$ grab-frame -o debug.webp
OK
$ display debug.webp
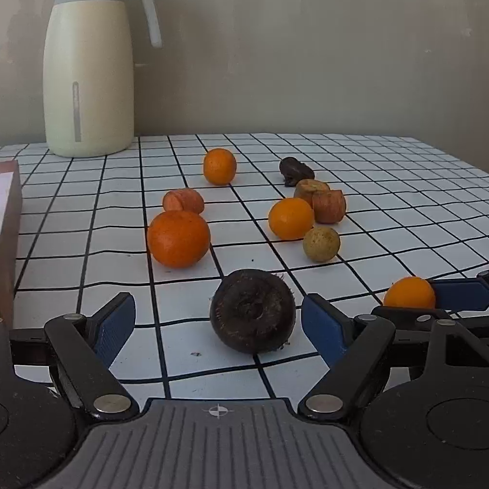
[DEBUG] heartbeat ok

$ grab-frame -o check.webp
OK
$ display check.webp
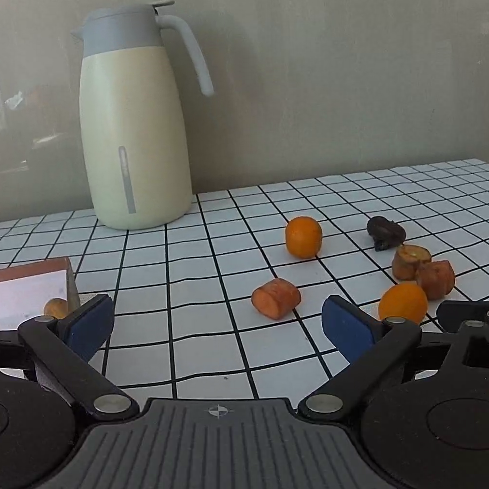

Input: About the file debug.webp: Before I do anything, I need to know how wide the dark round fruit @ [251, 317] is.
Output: 4.4 centimetres.
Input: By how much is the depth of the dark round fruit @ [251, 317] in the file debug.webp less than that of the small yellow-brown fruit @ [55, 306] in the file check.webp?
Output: 7.4 centimetres.
